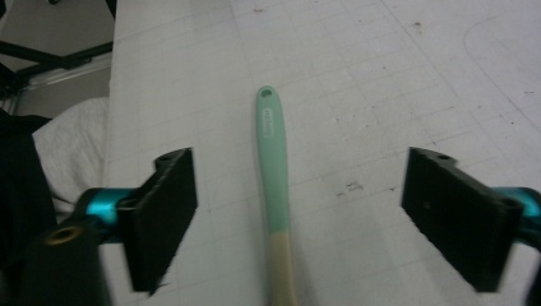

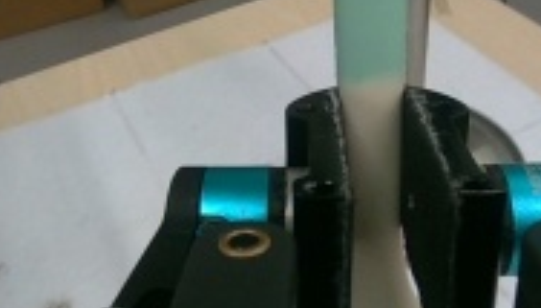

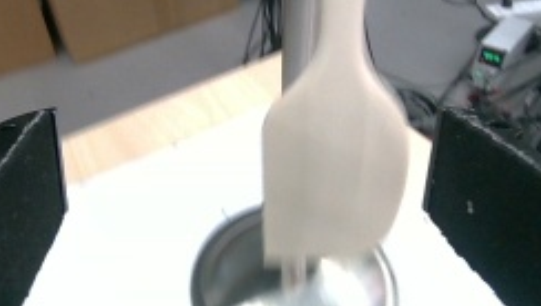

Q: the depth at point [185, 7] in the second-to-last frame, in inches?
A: 73.5 inches.
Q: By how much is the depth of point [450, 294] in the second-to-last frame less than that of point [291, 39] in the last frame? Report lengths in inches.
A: 5.9 inches.
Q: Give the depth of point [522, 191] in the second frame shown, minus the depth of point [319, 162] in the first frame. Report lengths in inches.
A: -3.6 inches.
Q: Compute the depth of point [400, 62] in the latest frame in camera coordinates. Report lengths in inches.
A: 68.9 inches.
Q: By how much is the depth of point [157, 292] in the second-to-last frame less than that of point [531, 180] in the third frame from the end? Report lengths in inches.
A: 2.7 inches.
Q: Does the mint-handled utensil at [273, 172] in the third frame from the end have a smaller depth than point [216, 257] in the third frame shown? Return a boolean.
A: True
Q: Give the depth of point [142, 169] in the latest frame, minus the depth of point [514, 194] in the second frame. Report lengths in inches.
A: 14.5 inches.
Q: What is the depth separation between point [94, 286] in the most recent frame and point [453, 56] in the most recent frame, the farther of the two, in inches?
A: 55.8 inches.
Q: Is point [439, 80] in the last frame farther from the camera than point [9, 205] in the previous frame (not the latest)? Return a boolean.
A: True
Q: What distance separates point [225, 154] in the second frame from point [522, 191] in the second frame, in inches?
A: 13.5 inches.
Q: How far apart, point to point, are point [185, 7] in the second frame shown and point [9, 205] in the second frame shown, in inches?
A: 60.7 inches.
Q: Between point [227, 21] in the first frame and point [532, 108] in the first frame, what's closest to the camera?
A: Point [532, 108] in the first frame.
